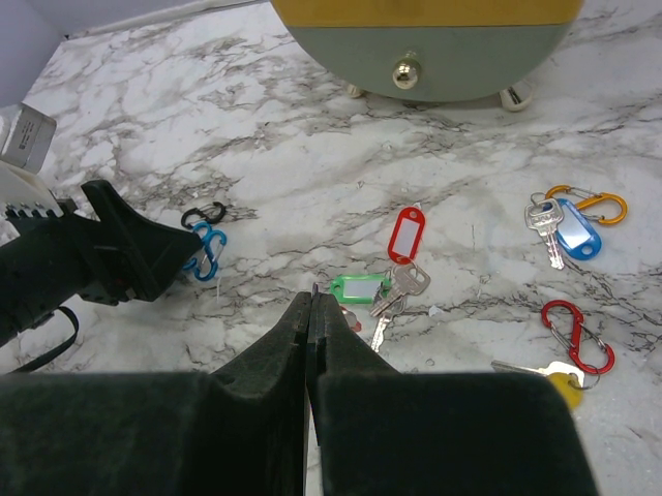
Query: Given the red tag at (x=408, y=233), is the red carabiner at (x=571, y=345) left or right of it in the image?
Result: right
Query: Check this for me: is the red tag at (x=408, y=233) wider than 0.04 m?
Result: no
Query: For reaching the red carabiner at (x=571, y=345), does the red tag at (x=408, y=233) go up or down in the picture?
Result: down
